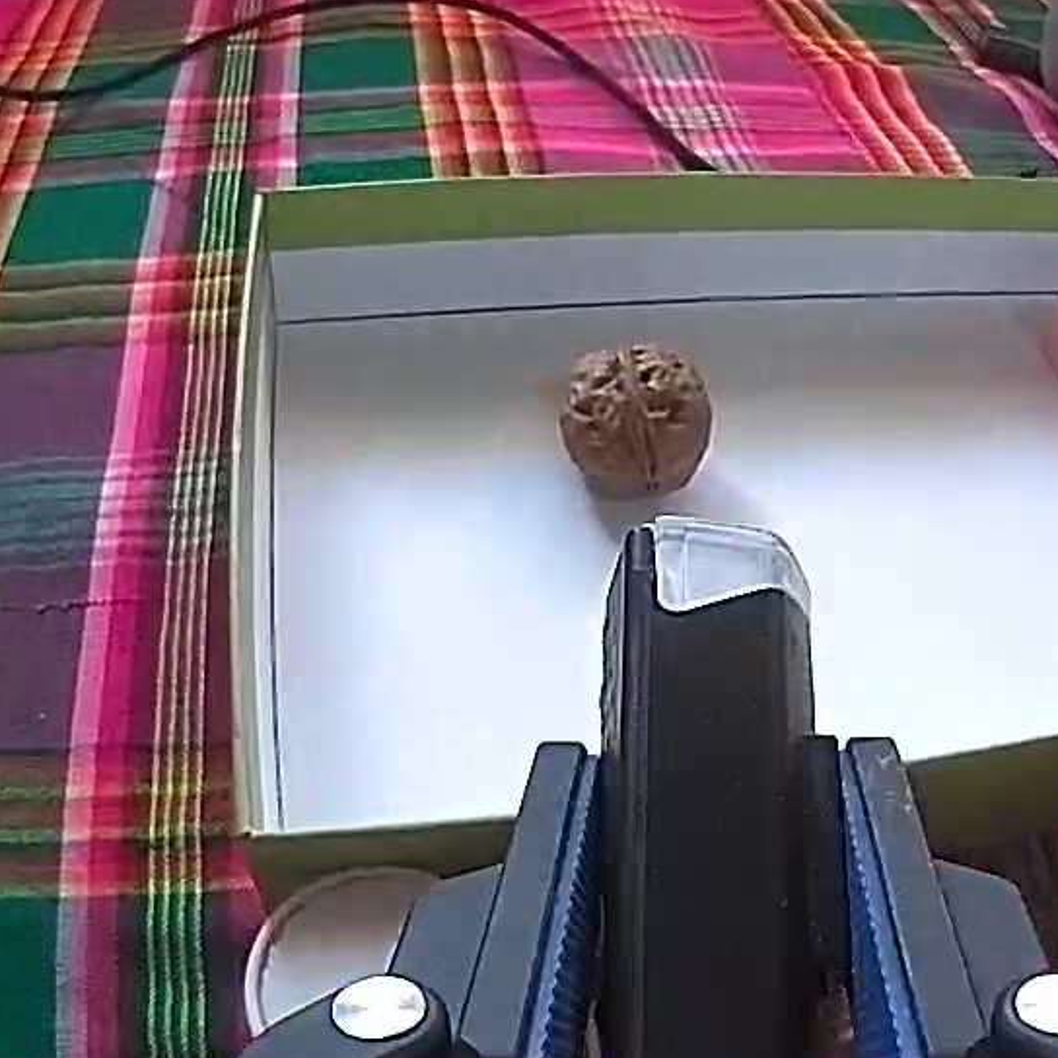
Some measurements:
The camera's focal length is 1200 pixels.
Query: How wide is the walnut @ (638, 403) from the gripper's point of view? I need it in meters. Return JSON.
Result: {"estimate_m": 0.028}
